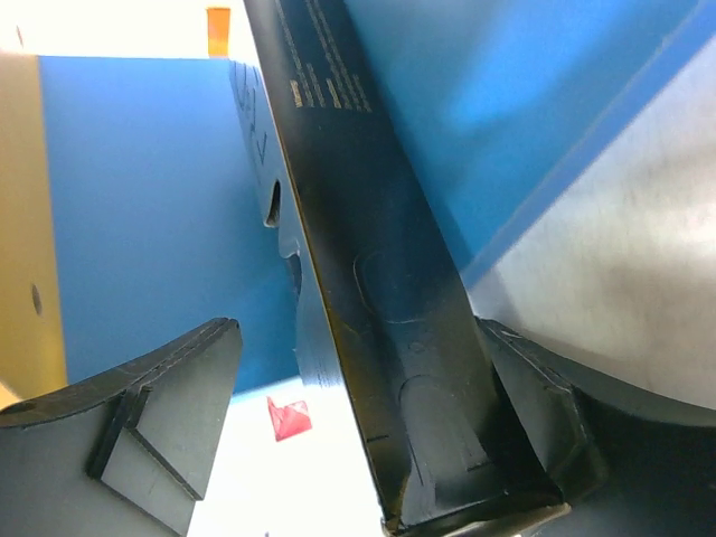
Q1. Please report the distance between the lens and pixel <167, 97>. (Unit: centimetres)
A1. That's 22.8 cm.

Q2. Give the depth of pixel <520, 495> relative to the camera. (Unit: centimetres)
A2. Pixel <520, 495> sits about 9.8 cm away.

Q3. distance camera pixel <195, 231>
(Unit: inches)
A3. Approximately 7.4 in.

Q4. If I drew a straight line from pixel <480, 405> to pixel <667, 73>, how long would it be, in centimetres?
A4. Looks like 8.5 cm.

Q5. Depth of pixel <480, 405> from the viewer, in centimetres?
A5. Looks like 11.4 cm.

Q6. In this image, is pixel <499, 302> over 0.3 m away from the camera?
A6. no

